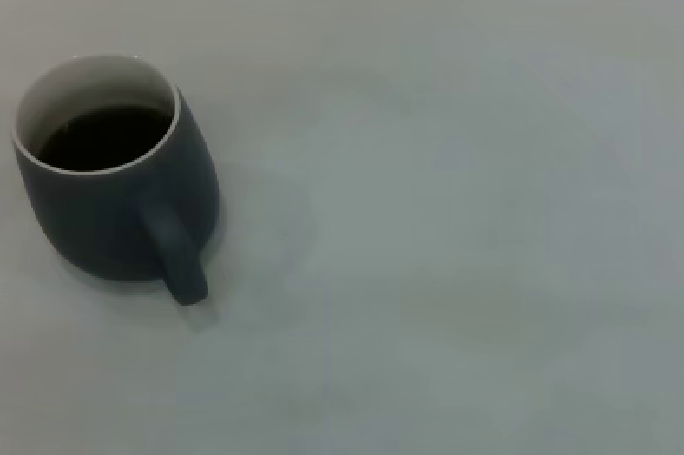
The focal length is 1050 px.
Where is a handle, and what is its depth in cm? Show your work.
Position in the image: (184, 278)
Opposite edges: (156, 204), (195, 302)
Apparent size = sqrt((195 - 156)^2 + (302 - 204)^2) = 105 px
Real size: about 5.5 cm
Depth = focal length * real size / apparent size = 1050 * 5.5 / 105 = 55.0 cm
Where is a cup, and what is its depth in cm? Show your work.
Position in the image: (134, 217)
Opposite edges: (76, 57), (156, 279)
Apparent size = sqrt((156 - 76)^2 + (279 - 57)^2) = 236 px
Real size: about 11.9 cm
Depth = focal length * real size / apparent size = 1050 * 11.9 / 236 = 52.9 cm
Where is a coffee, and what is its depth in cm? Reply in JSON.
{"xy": [99, 139], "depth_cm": 55.7}
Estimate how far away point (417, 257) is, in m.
0.579
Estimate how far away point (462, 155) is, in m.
0.615
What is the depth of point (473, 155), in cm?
61.5
